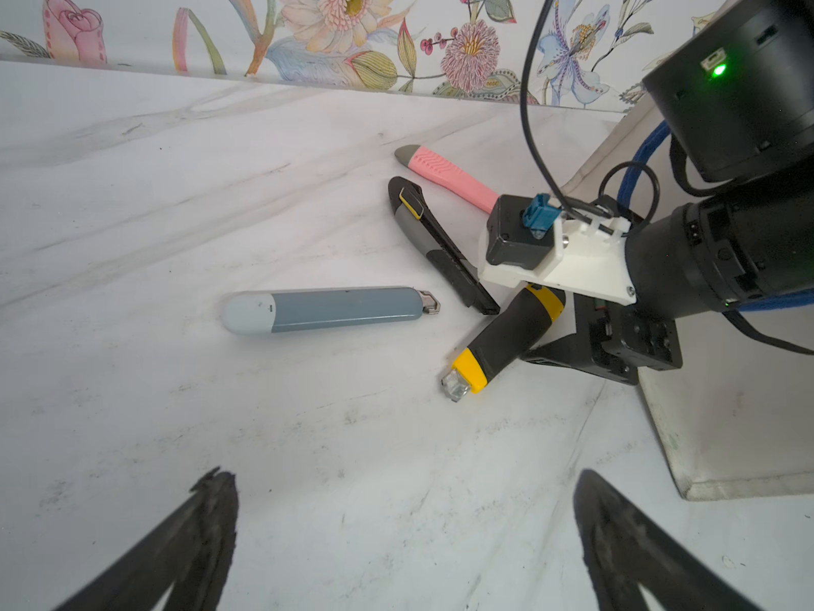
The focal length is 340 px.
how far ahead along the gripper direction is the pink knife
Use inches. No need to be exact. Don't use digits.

thirteen inches

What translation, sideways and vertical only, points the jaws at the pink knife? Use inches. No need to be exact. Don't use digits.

zero inches to the right, then two inches up

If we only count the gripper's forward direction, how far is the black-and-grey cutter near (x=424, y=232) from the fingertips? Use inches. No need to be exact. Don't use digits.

nine inches

